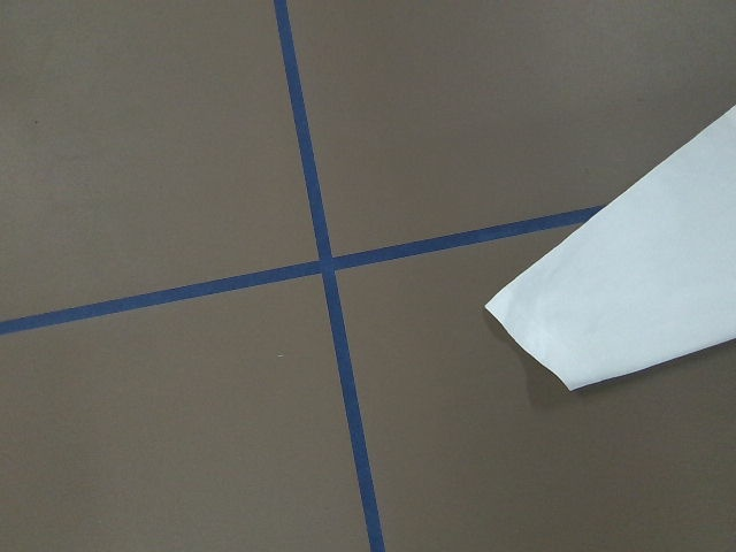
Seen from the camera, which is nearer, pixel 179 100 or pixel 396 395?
pixel 396 395

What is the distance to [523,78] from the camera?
413 millimetres

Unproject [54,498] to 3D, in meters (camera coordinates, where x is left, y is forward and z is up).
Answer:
(0.230, 0.389, -0.160)

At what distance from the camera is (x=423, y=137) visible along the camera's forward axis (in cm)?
41.1

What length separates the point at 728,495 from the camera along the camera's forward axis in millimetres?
366

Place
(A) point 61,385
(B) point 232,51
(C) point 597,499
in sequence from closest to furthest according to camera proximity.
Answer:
(C) point 597,499 < (A) point 61,385 < (B) point 232,51

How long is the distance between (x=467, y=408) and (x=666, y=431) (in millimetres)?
139

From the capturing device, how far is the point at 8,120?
0.430 m

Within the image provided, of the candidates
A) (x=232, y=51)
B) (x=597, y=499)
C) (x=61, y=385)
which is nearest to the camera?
(x=597, y=499)

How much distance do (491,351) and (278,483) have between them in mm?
180

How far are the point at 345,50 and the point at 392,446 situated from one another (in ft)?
1.003

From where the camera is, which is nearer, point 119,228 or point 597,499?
point 597,499

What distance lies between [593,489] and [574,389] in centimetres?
7.1

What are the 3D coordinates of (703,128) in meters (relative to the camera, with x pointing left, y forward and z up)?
(-0.252, 0.401, 0.114)

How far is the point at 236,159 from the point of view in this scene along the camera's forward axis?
1.364 feet

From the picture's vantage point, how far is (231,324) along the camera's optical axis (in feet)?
1.310

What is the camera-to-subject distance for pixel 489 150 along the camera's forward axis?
0.407m

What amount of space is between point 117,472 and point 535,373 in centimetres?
31.1

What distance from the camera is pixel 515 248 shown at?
1.301 feet

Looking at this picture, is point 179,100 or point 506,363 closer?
point 506,363

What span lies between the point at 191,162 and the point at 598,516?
395 millimetres

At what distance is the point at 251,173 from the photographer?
0.414 m

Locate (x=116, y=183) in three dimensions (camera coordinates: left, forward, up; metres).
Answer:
(0.197, 0.418, 0.075)
